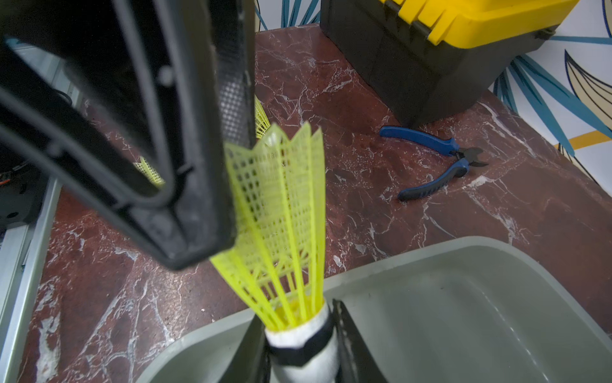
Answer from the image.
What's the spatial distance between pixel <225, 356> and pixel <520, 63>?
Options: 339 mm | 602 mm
602 mm

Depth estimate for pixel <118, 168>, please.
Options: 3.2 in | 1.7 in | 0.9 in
1.7 in

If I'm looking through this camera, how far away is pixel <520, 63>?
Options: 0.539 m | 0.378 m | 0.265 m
0.378 m

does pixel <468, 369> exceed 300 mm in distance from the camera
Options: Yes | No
No

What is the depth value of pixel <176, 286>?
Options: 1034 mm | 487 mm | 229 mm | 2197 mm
229 mm

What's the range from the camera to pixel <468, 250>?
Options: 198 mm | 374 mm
198 mm

